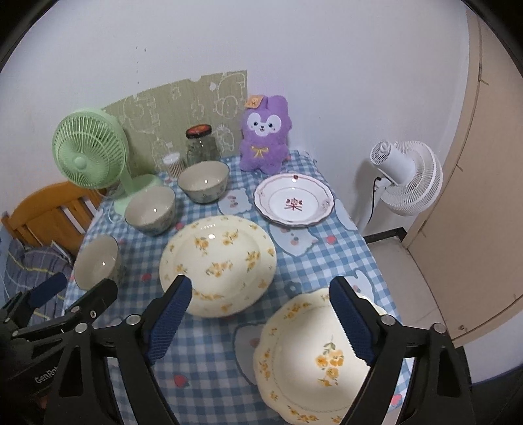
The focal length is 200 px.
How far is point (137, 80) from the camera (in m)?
0.370
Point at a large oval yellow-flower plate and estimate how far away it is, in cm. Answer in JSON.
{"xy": [226, 254], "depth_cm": 37.0}
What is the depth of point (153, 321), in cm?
6.9
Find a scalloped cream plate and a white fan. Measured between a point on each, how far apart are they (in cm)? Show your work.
Scalloped cream plate: pixel (293, 199), depth ≈ 46.4 cm
White fan: pixel (411, 167), depth ≈ 51.5 cm
Difference in the image plane ≈ 45.1 cm
Depth difference = 51.5 - 46.4 = 5.1 cm
Straight-line distance = √(difference in the image plane² + depth difference²) = √(45.1² + 5.1²) = 45.4 cm
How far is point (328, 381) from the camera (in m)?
0.205
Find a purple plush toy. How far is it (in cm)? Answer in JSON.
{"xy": [265, 126], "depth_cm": 47.6}
